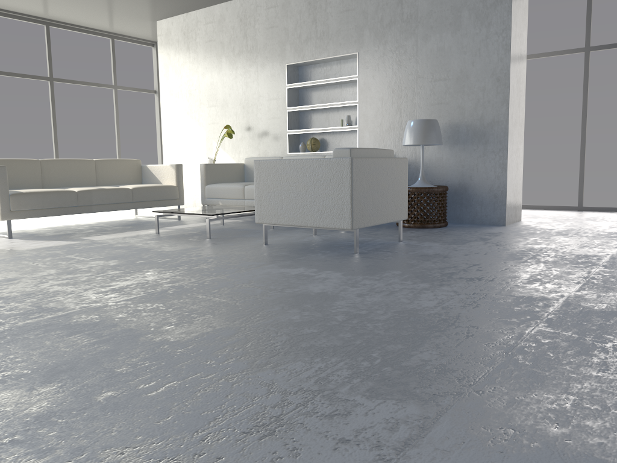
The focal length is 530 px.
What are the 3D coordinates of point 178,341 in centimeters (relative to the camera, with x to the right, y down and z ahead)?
(-41, 35, 169)

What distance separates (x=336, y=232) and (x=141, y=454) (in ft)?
11.3

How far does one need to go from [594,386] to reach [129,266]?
242cm

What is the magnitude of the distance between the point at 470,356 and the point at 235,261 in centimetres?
184

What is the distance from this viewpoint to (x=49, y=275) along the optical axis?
2.78 metres

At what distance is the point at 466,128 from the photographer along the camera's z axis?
479cm

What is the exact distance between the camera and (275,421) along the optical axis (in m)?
1.15

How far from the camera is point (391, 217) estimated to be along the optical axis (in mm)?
3625

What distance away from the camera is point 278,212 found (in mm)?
3576

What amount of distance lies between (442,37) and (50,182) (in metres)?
3.94

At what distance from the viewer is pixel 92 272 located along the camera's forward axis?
2.87 m

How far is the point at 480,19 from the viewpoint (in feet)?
15.1

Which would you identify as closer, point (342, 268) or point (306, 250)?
point (342, 268)

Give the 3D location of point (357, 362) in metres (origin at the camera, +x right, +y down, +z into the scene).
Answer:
(0.14, 0.36, 1.49)

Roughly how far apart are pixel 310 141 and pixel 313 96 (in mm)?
532

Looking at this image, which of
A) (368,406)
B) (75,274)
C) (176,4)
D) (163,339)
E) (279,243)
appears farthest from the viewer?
(176,4)

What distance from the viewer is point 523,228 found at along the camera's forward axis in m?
4.45

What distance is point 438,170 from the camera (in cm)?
499

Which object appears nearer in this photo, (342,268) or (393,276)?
(393,276)

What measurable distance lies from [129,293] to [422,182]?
302cm

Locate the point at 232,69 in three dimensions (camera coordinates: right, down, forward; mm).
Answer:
(-914, -1948, 6410)

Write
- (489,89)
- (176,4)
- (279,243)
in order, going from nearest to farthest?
1. (279,243)
2. (489,89)
3. (176,4)
